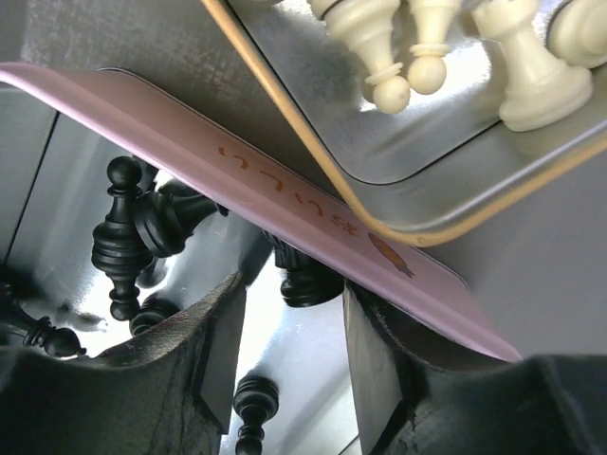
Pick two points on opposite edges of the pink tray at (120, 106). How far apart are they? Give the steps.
True size: about 14.3 cm
Edge pixels: (53, 70), (485, 316)
Size in pixels = sqrt((485 - 53)^2 + (316 - 70)^2) = 497 px
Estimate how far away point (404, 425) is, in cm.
6.7
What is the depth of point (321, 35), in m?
0.121
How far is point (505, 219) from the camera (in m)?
0.146
